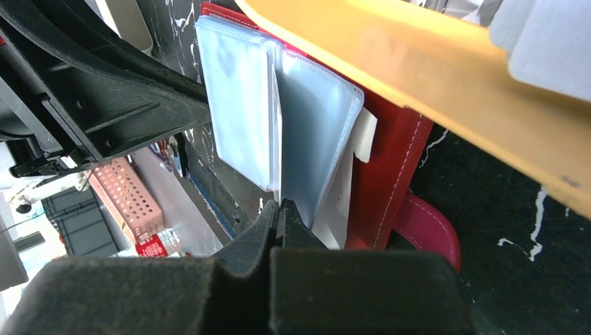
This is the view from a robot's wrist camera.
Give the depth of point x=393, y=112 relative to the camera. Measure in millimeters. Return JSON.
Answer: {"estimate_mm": 106}
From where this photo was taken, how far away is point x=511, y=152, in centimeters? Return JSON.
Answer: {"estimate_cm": 4.6}
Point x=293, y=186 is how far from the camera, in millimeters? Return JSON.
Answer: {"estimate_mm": 166}
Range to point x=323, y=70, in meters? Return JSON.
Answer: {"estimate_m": 0.117}
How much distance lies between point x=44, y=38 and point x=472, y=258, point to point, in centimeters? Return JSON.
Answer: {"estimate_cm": 23.0}
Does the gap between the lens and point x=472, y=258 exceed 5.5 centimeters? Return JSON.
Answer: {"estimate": true}
